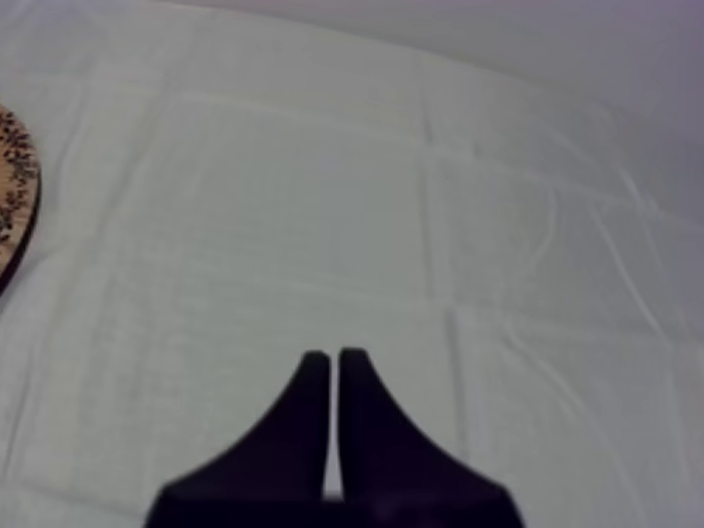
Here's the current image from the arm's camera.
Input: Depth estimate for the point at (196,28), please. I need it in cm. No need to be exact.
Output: 53 cm.
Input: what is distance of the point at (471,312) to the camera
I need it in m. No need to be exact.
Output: 0.36 m.
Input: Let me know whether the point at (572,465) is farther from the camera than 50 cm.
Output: No.
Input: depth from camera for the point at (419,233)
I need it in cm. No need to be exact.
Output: 40 cm.
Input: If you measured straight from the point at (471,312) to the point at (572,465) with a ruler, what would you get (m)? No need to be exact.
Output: 0.12 m.
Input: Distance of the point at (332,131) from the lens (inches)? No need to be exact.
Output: 18 in.
